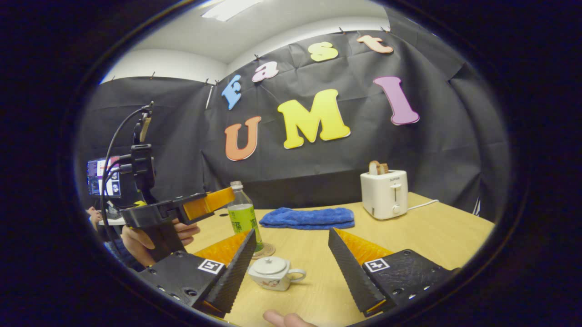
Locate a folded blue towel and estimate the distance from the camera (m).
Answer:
[307, 218], 0.472 m

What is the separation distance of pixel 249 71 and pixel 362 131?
1.10m

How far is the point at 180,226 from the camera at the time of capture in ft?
0.55

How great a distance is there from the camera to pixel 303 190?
724mm

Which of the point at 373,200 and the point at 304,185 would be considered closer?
the point at 373,200

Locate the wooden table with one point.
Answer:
(445, 231)

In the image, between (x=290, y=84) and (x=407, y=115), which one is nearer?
(x=407, y=115)

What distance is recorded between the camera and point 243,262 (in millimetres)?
89

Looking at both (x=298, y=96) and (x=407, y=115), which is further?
(x=298, y=96)

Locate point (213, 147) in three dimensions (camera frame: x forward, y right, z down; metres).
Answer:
(1.022, -0.631, -0.179)

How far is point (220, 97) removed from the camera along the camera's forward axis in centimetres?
110.6

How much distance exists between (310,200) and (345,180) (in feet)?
0.68

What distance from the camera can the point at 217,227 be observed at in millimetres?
518

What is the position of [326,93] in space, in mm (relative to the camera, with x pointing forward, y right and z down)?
(684, 177, -451)

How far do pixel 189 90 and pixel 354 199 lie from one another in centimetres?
175.9

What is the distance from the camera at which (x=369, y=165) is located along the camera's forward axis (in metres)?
0.54

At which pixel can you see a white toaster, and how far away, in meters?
[385, 195], 0.373 meters

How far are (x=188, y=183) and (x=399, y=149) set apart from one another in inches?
54.92

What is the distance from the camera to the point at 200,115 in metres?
1.13

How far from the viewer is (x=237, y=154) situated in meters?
0.91
